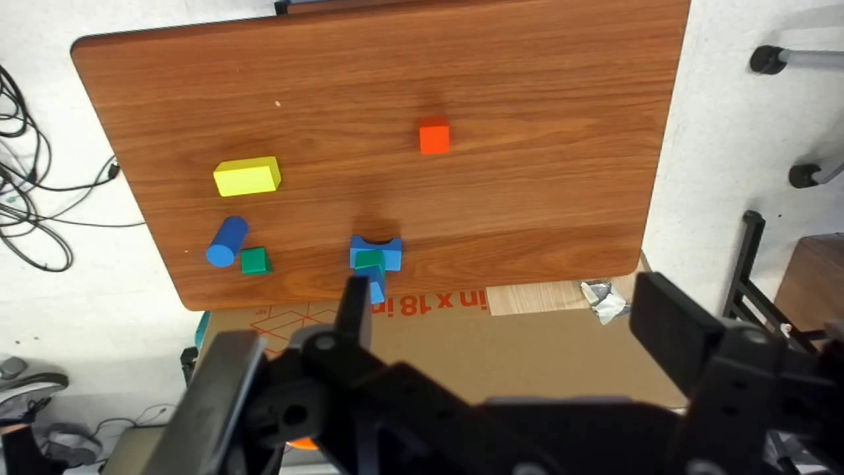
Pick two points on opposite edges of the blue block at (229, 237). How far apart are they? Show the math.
Physical size ≈ 6.3 cm
Edge pixels: (215, 265), (241, 218)
Size in pixels = √((241 − 215)² + (265 − 218)²) = 54 px
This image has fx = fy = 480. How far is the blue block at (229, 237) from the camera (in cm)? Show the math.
Distance = focal length × physical size / size in pixels = 480 × 6.3 / 54 = 56.0 cm
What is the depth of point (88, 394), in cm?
182.6
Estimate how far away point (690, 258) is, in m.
1.525
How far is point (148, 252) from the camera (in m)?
1.473
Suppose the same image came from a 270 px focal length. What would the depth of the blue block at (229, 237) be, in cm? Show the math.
Distance = focal length × physical size / size in pixels = 270 × 6.3 / 54 = 31.5 cm
